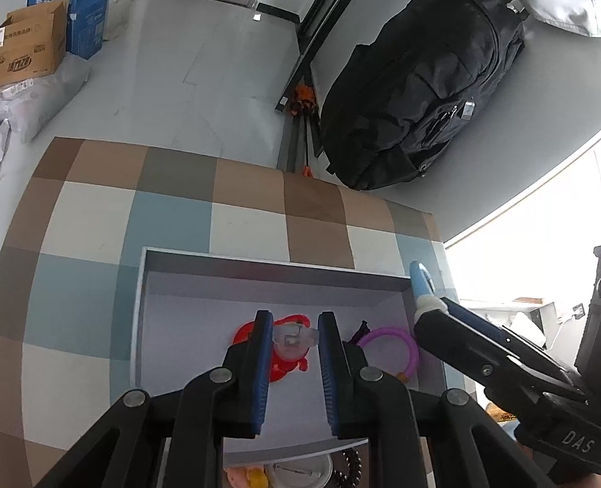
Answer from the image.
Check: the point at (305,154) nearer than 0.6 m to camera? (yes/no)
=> No
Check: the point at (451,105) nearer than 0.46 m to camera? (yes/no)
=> Yes
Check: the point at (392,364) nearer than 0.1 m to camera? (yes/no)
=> No
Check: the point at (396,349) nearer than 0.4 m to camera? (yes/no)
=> Yes
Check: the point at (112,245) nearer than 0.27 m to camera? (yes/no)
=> Yes
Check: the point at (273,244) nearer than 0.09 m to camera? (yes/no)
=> No
